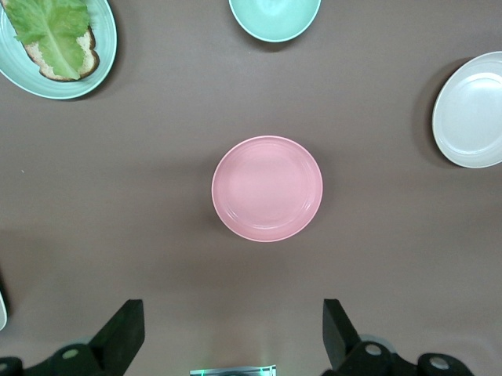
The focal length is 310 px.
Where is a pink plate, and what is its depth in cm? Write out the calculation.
Pixel: (267, 180)
Edge pixels: (212, 188), (321, 188)
Size in pixels = 321 − 212 = 109 px
True size ≈ 19.7 cm
Distance = focal length × true size / size in pixels = 310 × 19.7 / 109 = 56.0 cm
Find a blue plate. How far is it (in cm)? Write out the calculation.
Pixel: (271, 19)
Edge pixels: (237, 21), (312, 21)
Size in pixels = 312 − 237 = 75 px
True size ≈ 11.3 cm
Distance = focal length × true size / size in pixels = 310 × 11.3 / 75 = 46.7 cm
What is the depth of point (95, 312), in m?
0.627
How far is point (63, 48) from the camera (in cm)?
45.0
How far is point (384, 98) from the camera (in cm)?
53.0
